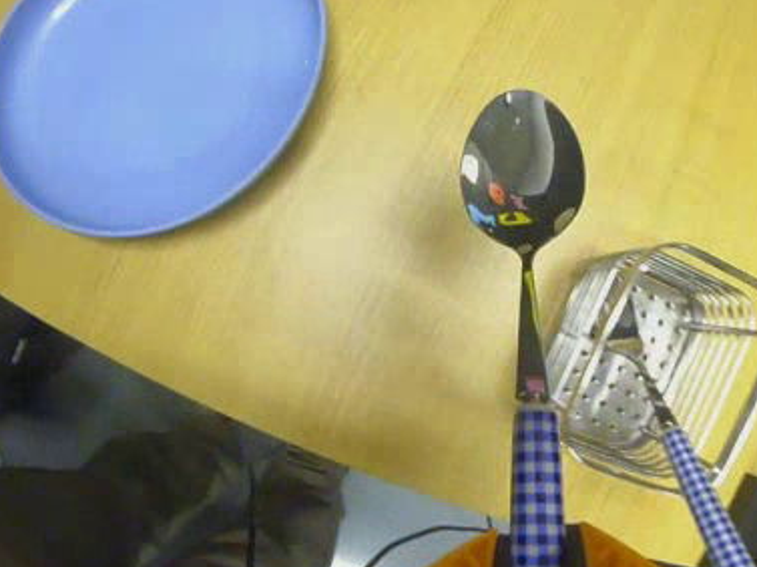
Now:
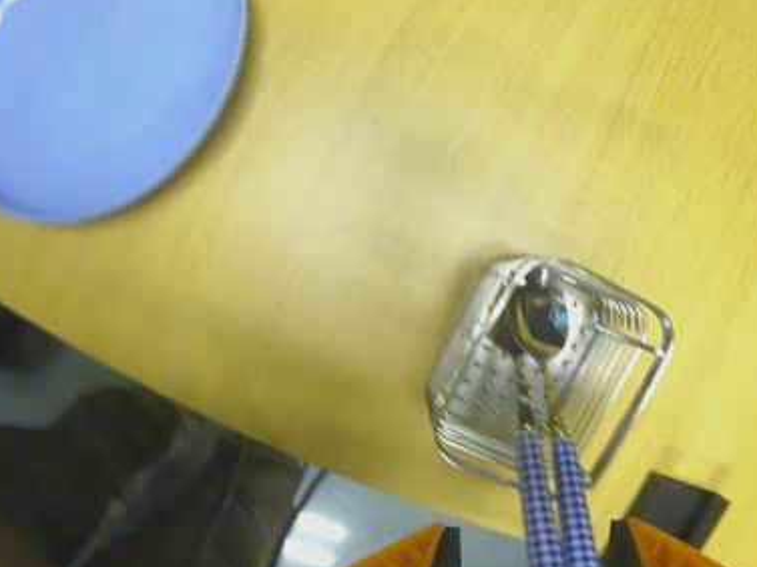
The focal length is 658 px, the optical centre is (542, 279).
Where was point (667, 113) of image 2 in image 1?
[738, 115]
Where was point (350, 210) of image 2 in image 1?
[436, 218]
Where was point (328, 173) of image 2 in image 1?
[412, 181]
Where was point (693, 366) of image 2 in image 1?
out of view
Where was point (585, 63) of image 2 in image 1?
[657, 68]
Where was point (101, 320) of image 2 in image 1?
[169, 340]
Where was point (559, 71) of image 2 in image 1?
[633, 76]
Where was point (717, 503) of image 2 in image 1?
out of view
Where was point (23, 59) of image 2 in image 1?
[75, 70]
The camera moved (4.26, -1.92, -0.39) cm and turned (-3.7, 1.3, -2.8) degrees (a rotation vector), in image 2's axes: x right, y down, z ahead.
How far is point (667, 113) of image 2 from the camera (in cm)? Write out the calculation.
In image 1: (738, 115)
Lens distortion: too large to triangulate
Estimated depth ≈ 37.6 cm
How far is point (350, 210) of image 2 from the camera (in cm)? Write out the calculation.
In image 1: (436, 218)
Lens distortion: too large to triangulate
Estimated depth ≈ 34.4 cm
